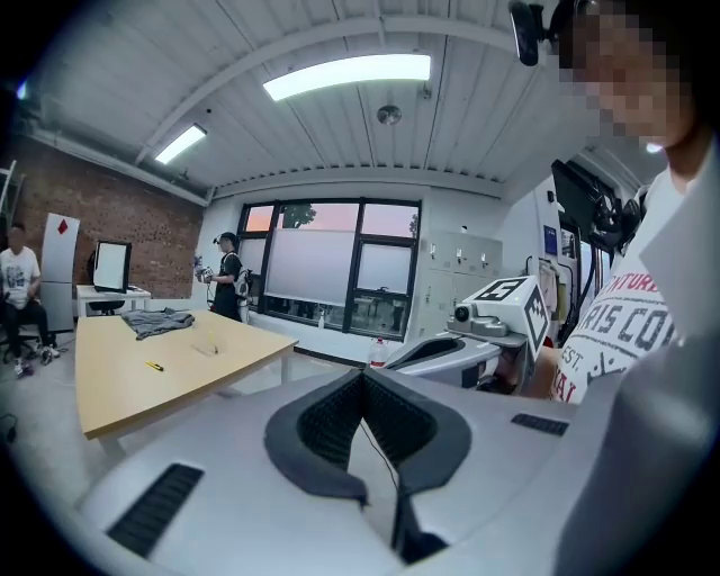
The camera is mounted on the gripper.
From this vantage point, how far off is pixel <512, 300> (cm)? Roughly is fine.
13 cm
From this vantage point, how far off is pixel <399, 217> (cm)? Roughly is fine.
256 cm
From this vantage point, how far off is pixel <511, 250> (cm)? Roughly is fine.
196 cm
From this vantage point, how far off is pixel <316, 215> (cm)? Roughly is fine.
281 cm
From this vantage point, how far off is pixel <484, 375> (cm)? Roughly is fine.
12 cm
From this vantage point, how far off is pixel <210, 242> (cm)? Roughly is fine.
290 cm
